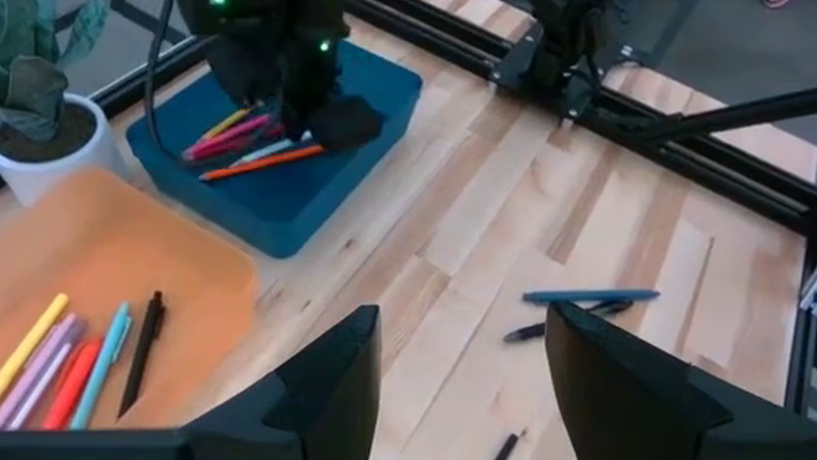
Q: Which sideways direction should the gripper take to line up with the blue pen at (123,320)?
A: left
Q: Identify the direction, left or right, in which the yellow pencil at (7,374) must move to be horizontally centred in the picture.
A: right
